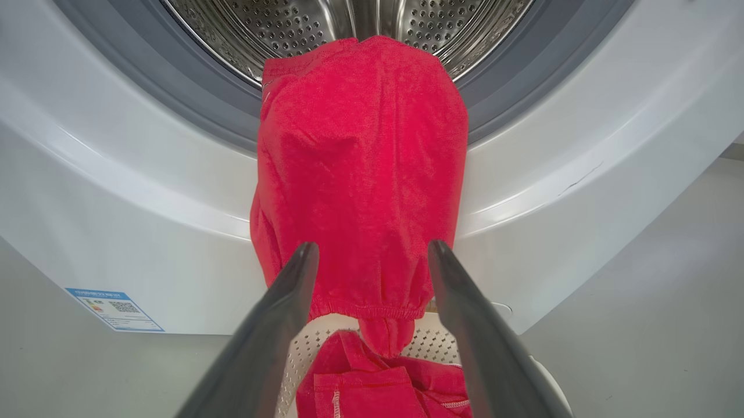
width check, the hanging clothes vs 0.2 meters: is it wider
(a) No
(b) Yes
(a) No
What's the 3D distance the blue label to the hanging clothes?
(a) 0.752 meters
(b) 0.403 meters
(b) 0.403 meters
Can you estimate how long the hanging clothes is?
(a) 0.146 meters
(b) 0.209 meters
(b) 0.209 meters
